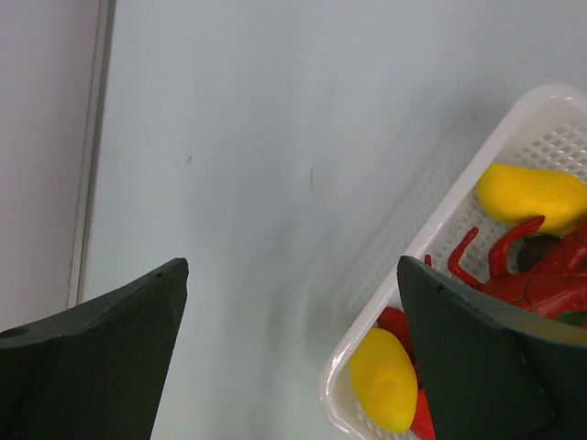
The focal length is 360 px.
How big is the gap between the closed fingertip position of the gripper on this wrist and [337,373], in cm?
17.3

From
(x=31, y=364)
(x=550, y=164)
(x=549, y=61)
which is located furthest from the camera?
(x=549, y=61)

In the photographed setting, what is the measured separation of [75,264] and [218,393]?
8.59 inches

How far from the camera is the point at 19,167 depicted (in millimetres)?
369

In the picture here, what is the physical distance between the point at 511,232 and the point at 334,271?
0.578ft

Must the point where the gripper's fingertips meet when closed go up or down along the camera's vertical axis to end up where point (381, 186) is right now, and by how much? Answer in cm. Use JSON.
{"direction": "up", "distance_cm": 5.3}

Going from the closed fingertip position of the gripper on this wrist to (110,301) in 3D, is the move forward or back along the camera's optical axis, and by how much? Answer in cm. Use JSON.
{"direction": "back", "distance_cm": 5.3}

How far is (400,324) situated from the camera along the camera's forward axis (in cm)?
36.5

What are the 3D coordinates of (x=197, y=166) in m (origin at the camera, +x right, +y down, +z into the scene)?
(-0.111, -0.058, 0.401)

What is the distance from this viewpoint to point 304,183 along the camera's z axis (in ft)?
1.297

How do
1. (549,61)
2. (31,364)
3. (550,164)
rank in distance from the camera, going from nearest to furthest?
(31,364), (550,164), (549,61)

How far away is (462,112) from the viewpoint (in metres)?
0.397

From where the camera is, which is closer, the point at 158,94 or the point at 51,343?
the point at 51,343

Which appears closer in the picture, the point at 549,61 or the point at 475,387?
the point at 475,387

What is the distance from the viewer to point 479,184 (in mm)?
361

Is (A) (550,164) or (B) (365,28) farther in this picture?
(B) (365,28)

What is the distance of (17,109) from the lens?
0.363 meters

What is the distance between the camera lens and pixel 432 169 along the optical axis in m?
0.393

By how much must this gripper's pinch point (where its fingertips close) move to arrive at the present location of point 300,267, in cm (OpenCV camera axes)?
(0.6, 3.6, 24.0)

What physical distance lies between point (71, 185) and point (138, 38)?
0.195 m

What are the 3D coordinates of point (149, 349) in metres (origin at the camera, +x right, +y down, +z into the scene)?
(-0.045, 0.040, 0.108)

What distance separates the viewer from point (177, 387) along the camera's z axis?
0.386 meters

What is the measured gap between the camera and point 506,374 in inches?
2.85

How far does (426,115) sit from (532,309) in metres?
0.224

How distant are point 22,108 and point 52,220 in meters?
0.126

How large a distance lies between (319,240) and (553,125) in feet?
0.805

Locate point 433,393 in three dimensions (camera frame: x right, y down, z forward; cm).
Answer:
(4.3, 5.6, 11.1)
